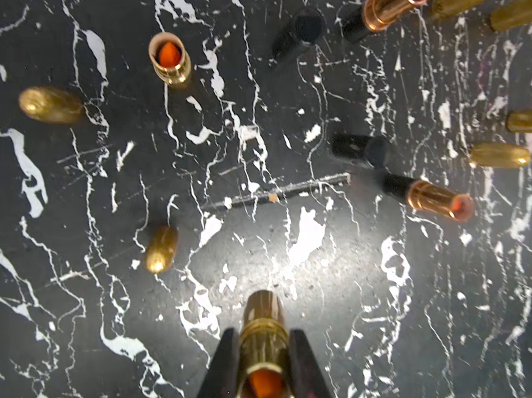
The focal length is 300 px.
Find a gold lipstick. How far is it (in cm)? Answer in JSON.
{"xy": [264, 360], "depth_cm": 7.8}
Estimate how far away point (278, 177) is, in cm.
21.6
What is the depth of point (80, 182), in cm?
19.0
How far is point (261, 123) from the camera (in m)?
0.208
